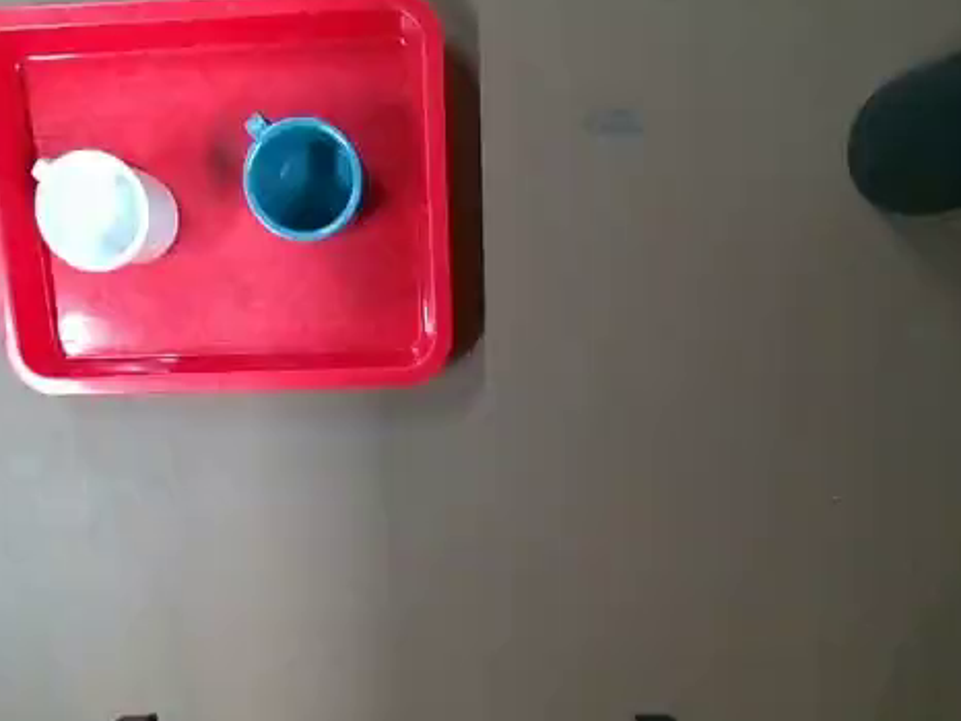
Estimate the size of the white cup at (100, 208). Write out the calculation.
Actual size: about 9.0 cm
Endpoints: (37, 224), (169, 191)
Size in the image = sqrt((169 - 37)^2 + (224 - 191)^2) = 136 px
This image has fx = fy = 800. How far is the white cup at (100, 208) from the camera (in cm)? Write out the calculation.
Distance from the camera = focal length * actual size / size in the image = 800 * 9.0 / 136 = 52.9 cm
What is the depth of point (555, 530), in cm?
62.4
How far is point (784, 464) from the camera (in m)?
0.603
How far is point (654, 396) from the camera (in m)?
0.597
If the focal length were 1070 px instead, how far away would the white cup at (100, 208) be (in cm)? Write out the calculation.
Distance from the camera = focal length * actual size / size in the image = 1070 * 9.0 / 136 = 70.8 cm
